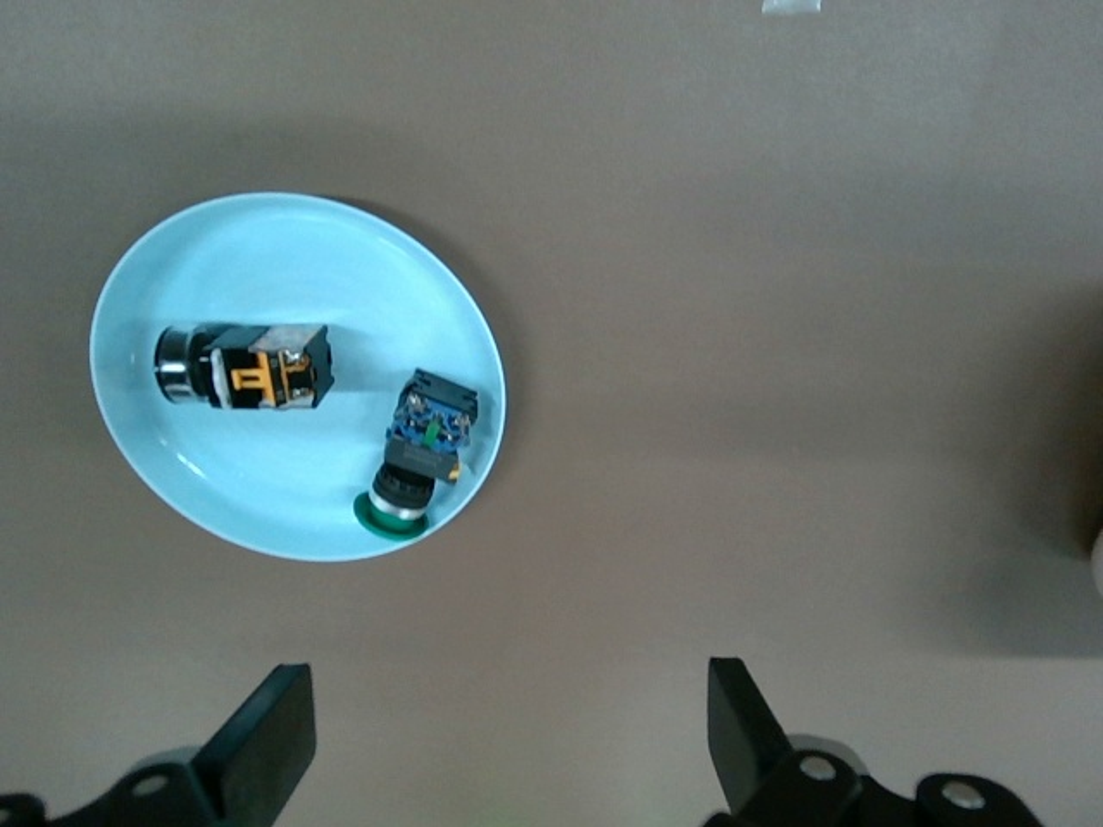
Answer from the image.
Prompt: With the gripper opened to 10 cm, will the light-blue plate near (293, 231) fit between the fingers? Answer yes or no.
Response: No

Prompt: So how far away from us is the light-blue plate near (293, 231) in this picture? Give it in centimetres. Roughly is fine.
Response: I'd say 29 cm.

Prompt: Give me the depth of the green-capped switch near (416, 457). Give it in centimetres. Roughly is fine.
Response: Estimated at 31 cm.

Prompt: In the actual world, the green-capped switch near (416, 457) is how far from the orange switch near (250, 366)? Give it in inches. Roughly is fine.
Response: Around 3 in, point to point.

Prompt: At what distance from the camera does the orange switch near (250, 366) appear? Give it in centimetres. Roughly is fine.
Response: Its depth is about 28 cm.

